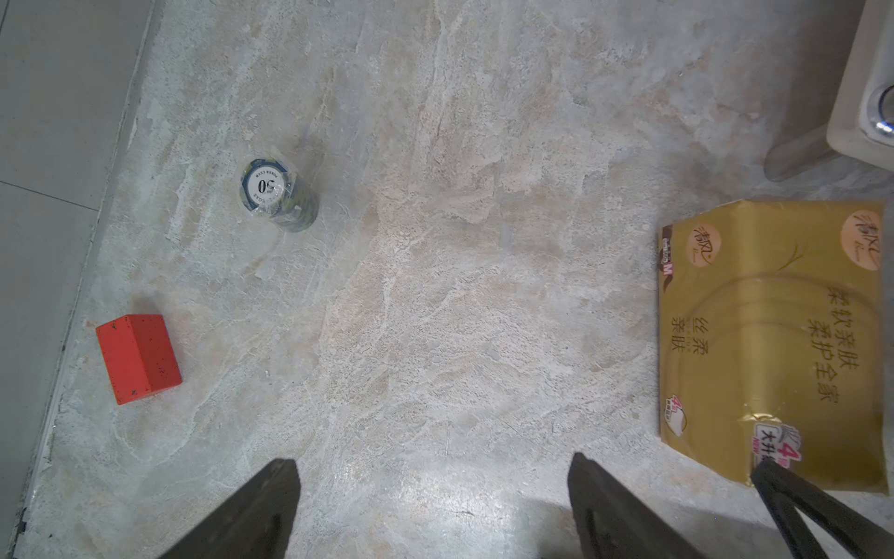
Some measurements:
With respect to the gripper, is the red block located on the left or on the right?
left
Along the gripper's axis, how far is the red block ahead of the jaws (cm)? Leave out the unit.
13
